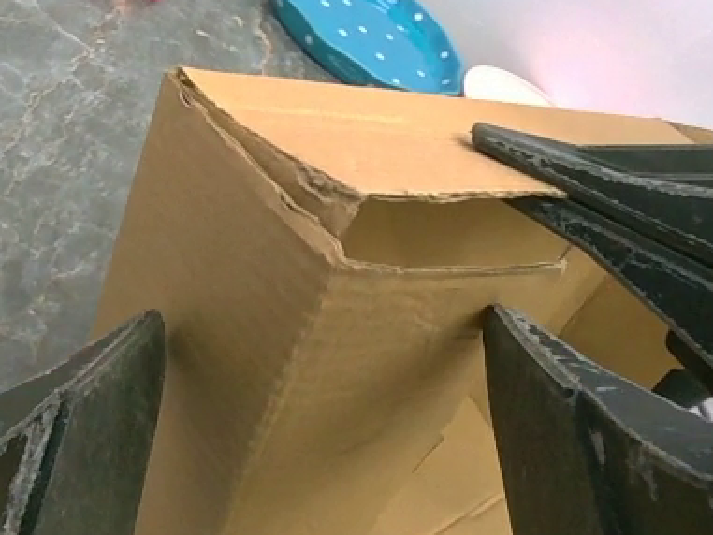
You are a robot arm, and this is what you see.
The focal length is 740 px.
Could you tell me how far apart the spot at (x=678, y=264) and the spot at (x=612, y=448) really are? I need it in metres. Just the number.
0.086
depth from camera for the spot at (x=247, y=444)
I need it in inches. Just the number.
5.3
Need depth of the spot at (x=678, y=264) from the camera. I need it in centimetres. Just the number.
15.8
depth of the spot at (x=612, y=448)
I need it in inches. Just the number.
3.3
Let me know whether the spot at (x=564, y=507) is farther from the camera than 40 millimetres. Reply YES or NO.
YES.
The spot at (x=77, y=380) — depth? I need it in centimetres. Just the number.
10.4
